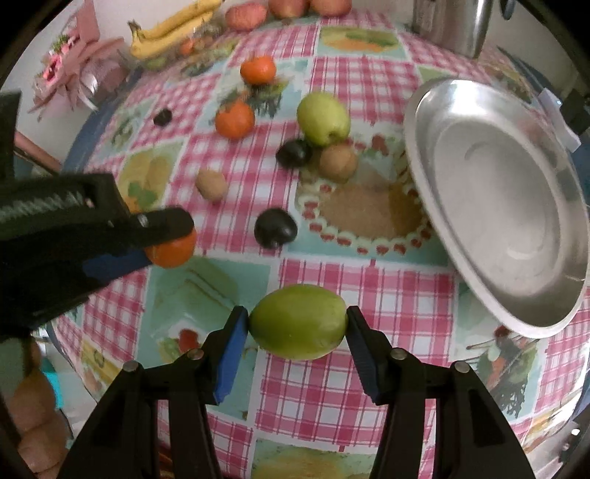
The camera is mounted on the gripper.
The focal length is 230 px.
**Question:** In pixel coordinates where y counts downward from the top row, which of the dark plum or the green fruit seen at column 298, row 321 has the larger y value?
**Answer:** the green fruit

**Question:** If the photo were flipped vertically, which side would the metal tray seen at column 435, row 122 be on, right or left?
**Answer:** right

